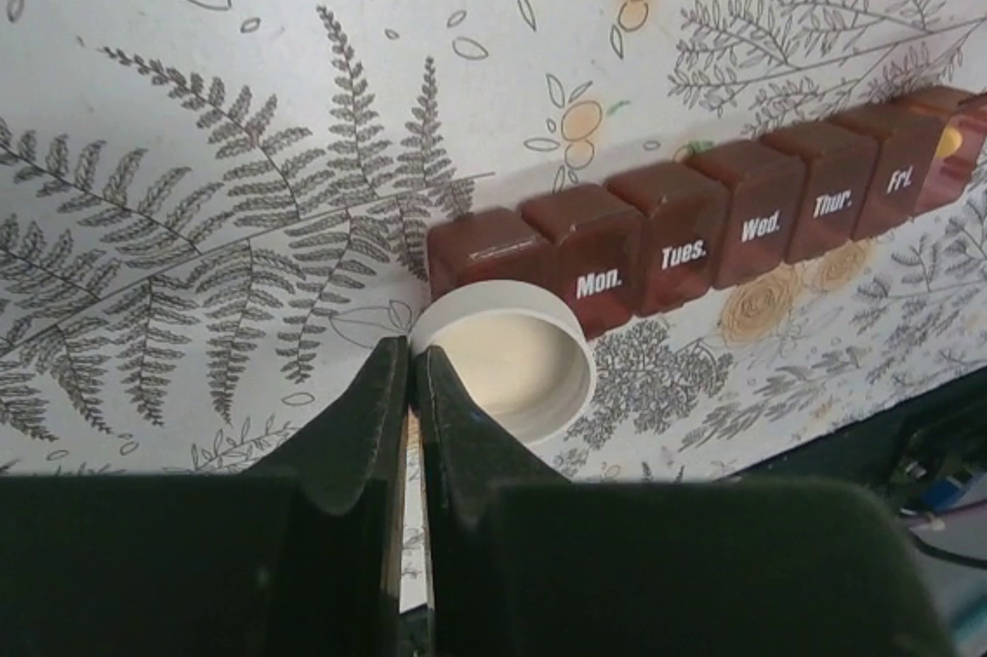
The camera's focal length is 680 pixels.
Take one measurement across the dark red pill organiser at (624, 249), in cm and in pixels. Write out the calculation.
True span: about 4.2 cm
Edge pixels: (698, 153), (735, 283)
Apparent span = sqrt((735 - 698)^2 + (283 - 153)^2) = 135 px
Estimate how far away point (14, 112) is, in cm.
12.9
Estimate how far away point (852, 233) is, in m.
0.22
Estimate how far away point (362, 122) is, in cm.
15.9
